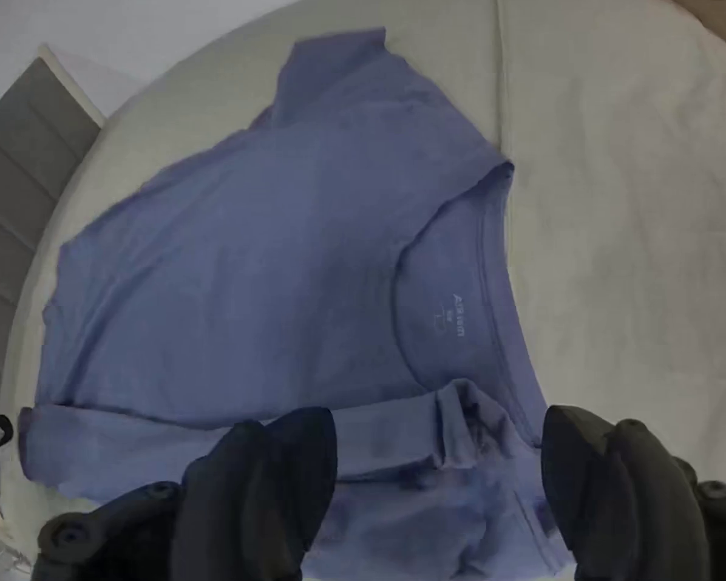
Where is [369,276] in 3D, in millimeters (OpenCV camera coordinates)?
(4, -9, 221)

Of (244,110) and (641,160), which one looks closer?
(641,160)

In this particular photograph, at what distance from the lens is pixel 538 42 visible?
0.919ft

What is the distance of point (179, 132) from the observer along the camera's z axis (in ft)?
1.530

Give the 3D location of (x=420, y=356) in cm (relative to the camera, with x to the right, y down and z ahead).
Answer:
(3.2, 3.8, 19.2)

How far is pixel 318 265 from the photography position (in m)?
0.238

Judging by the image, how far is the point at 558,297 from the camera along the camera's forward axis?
178 millimetres

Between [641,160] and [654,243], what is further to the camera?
[641,160]

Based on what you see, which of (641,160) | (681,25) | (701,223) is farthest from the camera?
(681,25)

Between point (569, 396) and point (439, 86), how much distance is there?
294mm

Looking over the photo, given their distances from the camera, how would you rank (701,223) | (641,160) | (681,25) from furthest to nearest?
(681,25) > (641,160) > (701,223)

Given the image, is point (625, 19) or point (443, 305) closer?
point (443, 305)

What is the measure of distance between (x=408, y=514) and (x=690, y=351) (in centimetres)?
18.8

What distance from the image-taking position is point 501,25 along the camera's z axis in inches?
12.34

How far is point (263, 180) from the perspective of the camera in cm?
30.9

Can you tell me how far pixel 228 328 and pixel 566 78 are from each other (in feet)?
1.206

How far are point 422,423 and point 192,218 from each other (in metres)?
0.307

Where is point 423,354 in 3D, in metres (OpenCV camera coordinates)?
(0.033, 0.036, 0.191)

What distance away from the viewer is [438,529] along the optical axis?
158mm

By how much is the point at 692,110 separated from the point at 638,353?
0.253 m

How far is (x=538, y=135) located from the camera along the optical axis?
22.8 cm

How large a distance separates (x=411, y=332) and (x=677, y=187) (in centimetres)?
22.2

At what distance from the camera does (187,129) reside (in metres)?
0.457
